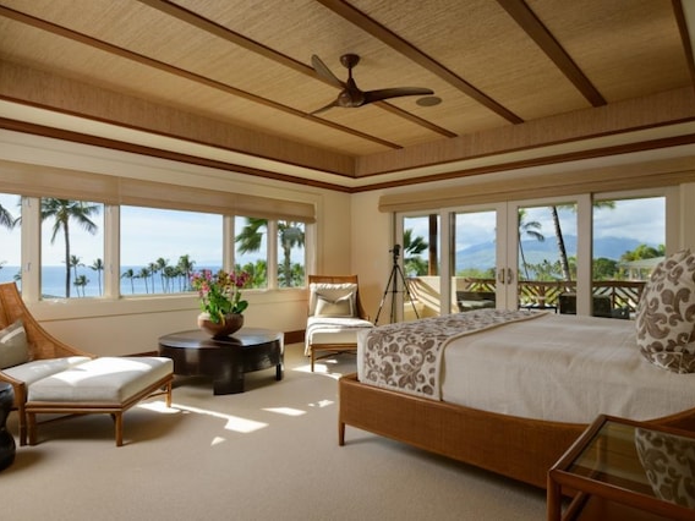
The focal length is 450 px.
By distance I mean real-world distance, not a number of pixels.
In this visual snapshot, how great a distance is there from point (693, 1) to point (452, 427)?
2127 millimetres

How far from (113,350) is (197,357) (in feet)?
4.06

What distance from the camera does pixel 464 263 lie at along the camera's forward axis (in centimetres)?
563

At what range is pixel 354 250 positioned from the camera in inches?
265

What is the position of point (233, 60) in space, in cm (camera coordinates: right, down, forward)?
(-80, -140, 313)

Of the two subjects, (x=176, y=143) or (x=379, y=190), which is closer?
(x=176, y=143)

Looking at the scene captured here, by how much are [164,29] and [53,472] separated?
2542 millimetres

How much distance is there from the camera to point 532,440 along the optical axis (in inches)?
75.0

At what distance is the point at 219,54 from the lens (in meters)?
3.04

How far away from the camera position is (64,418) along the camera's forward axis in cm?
299

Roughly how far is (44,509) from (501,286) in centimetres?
459

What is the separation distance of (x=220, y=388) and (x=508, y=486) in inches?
90.8

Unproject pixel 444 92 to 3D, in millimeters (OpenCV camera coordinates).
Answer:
(814, -1405, 3742)

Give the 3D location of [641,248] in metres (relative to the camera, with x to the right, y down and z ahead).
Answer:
(2.86, -0.11, 4.35)

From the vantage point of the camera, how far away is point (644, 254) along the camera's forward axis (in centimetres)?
434

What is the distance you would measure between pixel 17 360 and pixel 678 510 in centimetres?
361

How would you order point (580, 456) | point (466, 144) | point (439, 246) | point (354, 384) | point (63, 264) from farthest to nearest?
point (439, 246) > point (466, 144) > point (63, 264) > point (354, 384) > point (580, 456)

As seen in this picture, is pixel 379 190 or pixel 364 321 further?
pixel 379 190

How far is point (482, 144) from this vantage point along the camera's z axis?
15.8 ft

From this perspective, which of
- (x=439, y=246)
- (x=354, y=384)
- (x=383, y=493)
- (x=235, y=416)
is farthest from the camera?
(x=439, y=246)

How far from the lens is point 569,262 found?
476 centimetres

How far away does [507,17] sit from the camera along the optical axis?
2.62m

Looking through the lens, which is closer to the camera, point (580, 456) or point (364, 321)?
point (580, 456)
